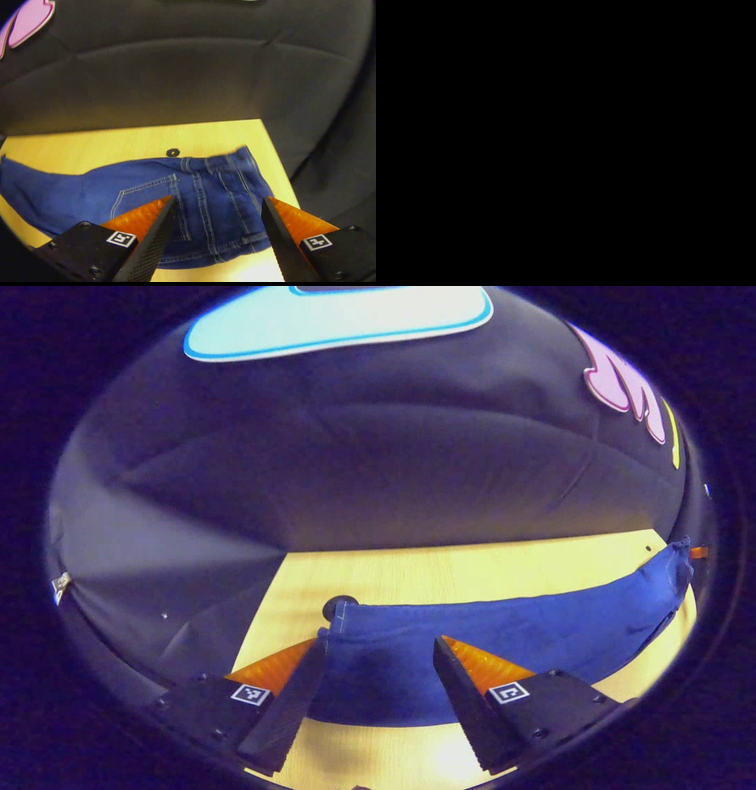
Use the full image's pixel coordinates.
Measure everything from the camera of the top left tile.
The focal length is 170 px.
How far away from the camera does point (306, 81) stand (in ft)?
0.814

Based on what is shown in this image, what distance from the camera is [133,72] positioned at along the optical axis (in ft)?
0.784

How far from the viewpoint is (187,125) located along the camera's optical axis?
0.378 metres

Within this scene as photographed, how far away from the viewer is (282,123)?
361mm

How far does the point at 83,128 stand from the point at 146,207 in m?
0.342

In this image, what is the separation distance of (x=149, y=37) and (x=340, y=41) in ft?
0.984

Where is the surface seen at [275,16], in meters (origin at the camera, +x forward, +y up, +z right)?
(0.133, 0.178, 0.099)

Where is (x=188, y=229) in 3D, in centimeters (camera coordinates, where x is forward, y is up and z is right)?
(18.1, -12.3, -0.4)

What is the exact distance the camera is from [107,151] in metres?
0.351

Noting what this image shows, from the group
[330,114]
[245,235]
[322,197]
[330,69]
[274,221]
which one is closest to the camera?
[274,221]

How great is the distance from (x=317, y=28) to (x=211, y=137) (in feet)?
0.995

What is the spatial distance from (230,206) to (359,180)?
0.430 metres

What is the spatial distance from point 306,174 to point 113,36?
2.179ft

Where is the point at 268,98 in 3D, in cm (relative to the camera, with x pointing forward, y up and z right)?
(30.1, 9.6, 16.1)

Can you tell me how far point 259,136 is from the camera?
333 millimetres

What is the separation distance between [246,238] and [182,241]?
74 millimetres

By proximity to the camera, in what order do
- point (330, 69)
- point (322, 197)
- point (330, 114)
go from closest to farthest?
point (330, 69)
point (330, 114)
point (322, 197)

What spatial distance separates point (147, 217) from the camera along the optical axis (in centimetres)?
11.4

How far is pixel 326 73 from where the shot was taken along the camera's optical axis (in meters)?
0.217

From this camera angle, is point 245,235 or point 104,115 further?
point 104,115

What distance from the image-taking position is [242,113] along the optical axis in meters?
0.344

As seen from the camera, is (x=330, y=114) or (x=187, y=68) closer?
(x=187, y=68)

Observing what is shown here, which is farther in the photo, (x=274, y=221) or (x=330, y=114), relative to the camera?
(x=330, y=114)
